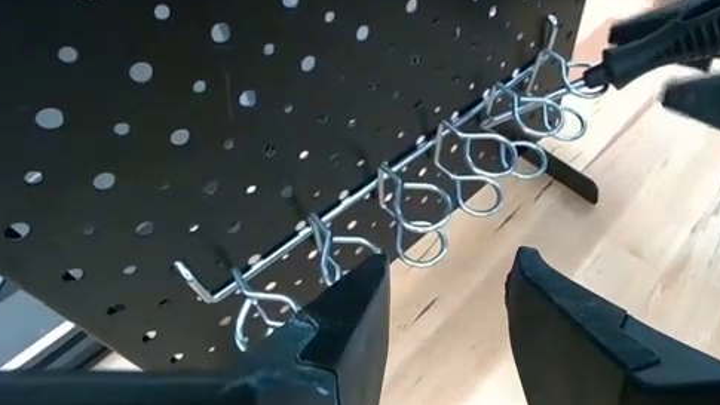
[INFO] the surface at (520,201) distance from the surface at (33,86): 30.0cm
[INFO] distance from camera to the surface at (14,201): 14.2cm
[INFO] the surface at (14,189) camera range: 14.0cm
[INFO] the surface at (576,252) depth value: 31.8cm
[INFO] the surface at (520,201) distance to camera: 34.9cm
